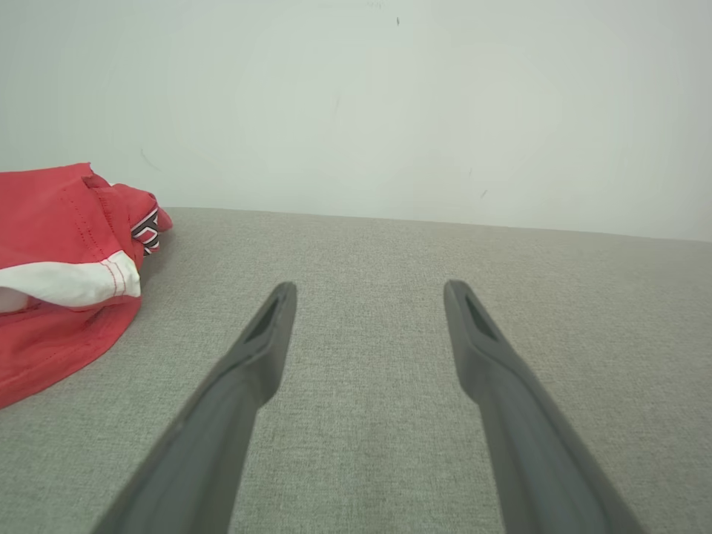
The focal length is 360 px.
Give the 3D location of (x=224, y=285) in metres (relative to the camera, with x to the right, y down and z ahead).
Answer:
(-0.119, 0.017, 0.327)

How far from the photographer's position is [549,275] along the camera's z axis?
36.8 cm

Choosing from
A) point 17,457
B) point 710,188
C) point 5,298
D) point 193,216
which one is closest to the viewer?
point 17,457

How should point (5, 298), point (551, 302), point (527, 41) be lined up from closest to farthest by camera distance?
point (5, 298) → point (551, 302) → point (527, 41)

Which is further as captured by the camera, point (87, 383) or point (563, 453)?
point (87, 383)

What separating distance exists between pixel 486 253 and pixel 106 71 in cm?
64.1

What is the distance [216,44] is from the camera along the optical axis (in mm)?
558

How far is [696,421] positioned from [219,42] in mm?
712

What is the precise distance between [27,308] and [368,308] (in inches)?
9.55

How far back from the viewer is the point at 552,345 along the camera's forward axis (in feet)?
0.908

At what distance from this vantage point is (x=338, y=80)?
580mm

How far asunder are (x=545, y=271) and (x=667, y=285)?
0.137 meters

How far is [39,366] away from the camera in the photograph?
0.734ft

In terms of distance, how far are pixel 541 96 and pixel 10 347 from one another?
71.8 cm

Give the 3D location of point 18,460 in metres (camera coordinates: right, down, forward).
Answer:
(-0.190, 0.109, 0.190)

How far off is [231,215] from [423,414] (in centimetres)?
36.9

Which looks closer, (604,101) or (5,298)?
(5,298)

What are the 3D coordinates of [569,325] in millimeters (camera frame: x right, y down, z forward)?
(182, 50, 298)

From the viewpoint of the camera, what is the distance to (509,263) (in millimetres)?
386

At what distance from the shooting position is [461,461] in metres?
0.201

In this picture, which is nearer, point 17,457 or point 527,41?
point 17,457

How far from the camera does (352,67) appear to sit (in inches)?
22.49

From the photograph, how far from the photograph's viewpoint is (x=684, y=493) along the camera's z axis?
19.1 centimetres
